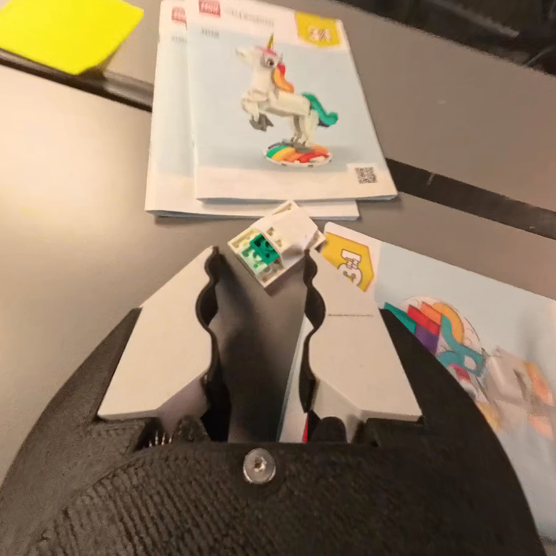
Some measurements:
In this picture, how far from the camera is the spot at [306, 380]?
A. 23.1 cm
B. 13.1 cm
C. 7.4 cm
C. 7.4 cm
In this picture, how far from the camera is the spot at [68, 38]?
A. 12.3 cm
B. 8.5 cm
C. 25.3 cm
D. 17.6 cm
D. 17.6 cm
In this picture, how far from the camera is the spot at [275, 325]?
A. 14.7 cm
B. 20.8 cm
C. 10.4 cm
A. 14.7 cm
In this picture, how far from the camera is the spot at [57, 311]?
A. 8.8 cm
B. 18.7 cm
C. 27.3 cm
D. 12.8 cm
D. 12.8 cm
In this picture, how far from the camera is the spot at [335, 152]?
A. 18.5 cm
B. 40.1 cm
A. 18.5 cm
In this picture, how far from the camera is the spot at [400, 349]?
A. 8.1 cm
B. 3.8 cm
A. 8.1 cm
